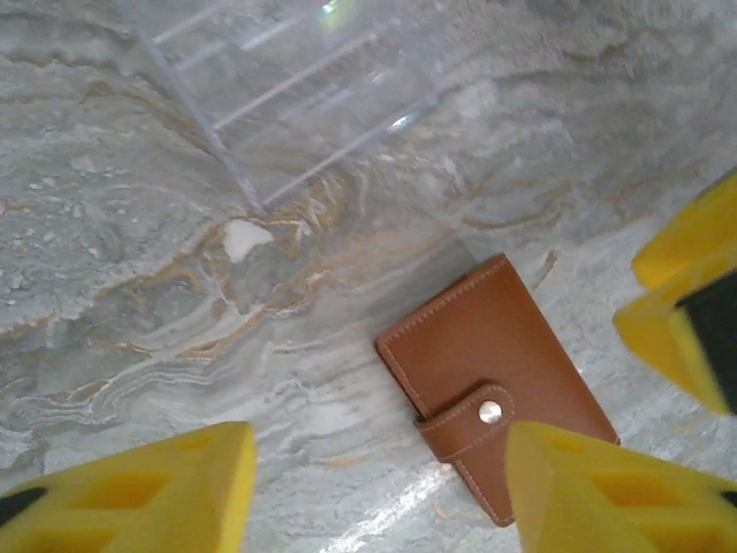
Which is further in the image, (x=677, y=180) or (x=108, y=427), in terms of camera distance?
(x=677, y=180)

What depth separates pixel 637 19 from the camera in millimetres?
241

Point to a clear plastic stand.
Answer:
[289, 92]

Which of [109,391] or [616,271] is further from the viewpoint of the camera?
[616,271]

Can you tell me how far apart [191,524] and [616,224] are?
9.42 inches

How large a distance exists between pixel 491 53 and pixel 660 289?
0.15m

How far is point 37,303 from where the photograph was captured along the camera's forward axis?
0.19m

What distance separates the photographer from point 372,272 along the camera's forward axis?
216 mm

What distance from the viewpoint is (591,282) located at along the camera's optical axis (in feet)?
0.77

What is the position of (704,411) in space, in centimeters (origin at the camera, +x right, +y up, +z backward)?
(17.9, -7.3, -24.2)

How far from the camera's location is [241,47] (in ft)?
0.69

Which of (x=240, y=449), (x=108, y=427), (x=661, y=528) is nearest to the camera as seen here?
(x=661, y=528)

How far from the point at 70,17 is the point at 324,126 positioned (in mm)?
120

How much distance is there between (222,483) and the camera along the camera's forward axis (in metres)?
0.08

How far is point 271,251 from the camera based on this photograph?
0.21 m

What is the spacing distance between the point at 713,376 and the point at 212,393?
18.7cm

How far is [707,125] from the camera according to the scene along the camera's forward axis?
0.25 meters

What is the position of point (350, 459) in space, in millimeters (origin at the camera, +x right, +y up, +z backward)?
(-11, -86, -212)
